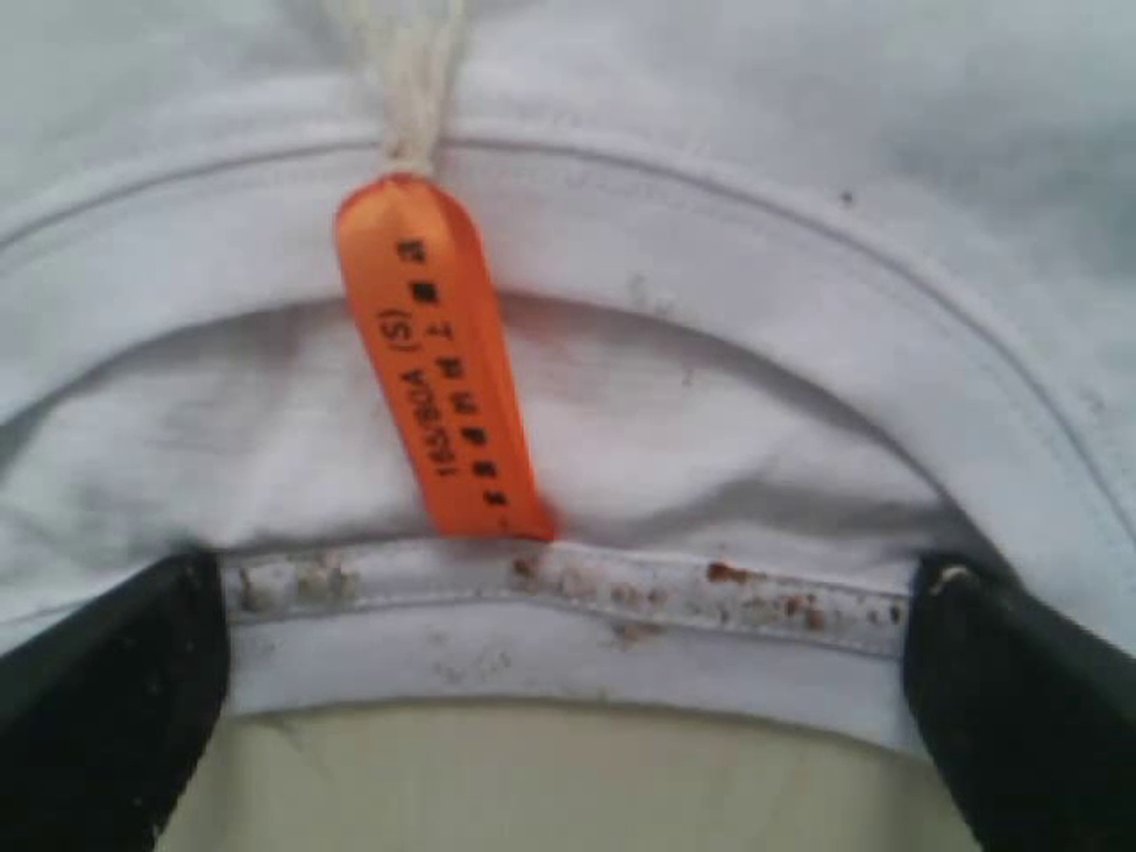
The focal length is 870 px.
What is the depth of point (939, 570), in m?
0.113
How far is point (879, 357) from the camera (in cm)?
10.6
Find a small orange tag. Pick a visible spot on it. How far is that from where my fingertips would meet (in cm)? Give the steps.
Where the fingertips would meet: pixel (576, 619), depth ~ 12.0 cm
Small orange tag: pixel (416, 276), depth ~ 8.6 cm
Ahead = object depth - fingertip depth = 8.6 - 12.0 = -3.4 cm
Right of the fingertips ~ -1.6 cm
Down from the fingertips ~ -4.3 cm
Distance = sqrt(ahead**2 + right**2 + down**2) = sqrt((-3.4)**2 + (-1.6)**2 + (-4.3)**2) = 5.7 cm
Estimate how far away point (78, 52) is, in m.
0.096
